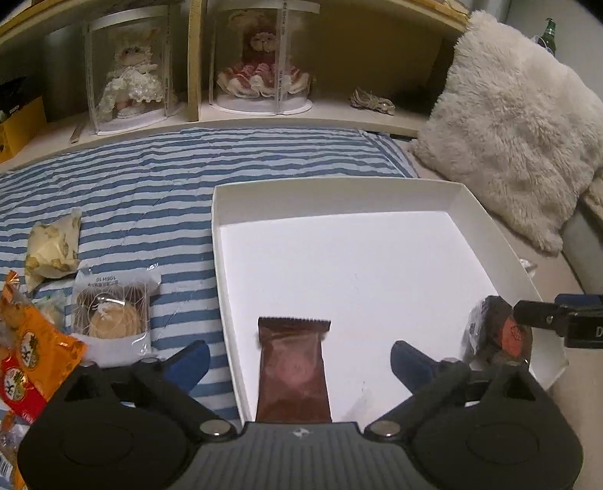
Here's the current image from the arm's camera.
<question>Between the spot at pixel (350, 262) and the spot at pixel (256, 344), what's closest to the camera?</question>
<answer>The spot at pixel (256, 344) is closer to the camera.</answer>
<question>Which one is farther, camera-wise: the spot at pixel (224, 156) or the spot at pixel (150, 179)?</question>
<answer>The spot at pixel (224, 156) sits farther back.</answer>
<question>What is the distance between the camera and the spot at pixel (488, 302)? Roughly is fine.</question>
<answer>The depth is 25 cm.</answer>
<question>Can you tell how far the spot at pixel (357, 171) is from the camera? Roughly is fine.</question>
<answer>Its depth is about 38 cm.</answer>
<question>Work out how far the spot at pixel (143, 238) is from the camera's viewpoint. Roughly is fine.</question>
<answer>The spot at pixel (143, 238) sits about 26 cm away.</answer>
